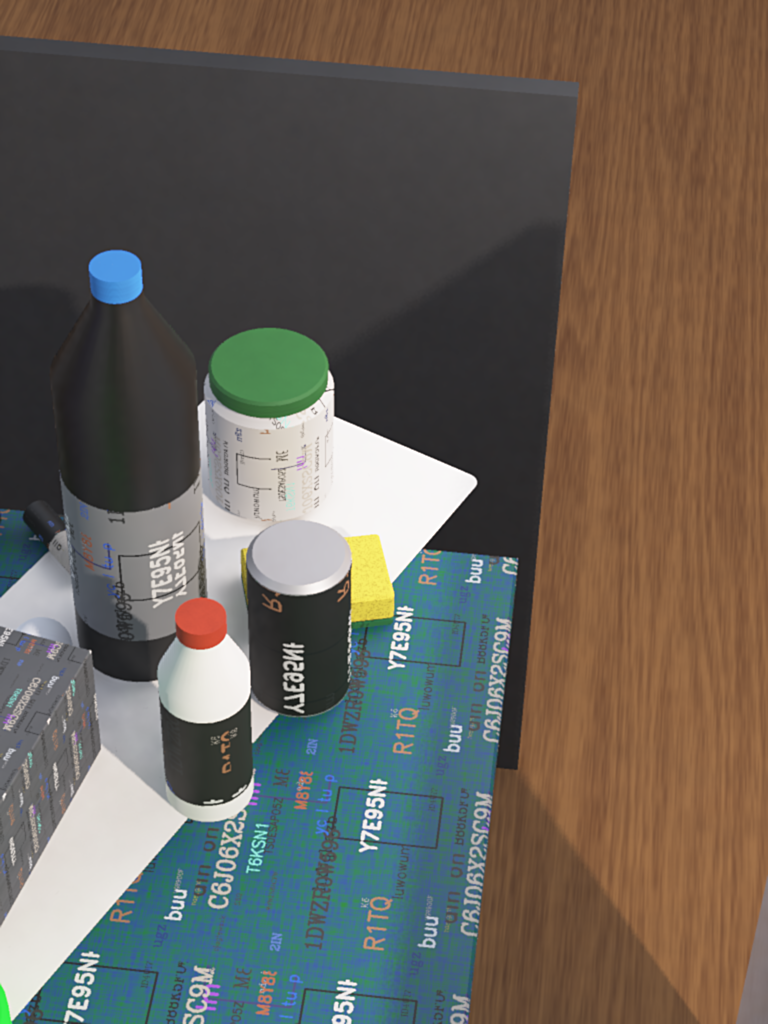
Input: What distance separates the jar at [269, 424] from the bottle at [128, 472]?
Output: 0.19 m
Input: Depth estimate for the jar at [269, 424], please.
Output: 1.58 m
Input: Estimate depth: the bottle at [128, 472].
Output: 1.41 m
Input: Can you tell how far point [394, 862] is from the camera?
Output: 1.44 m
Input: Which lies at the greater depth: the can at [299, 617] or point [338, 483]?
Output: point [338, 483]
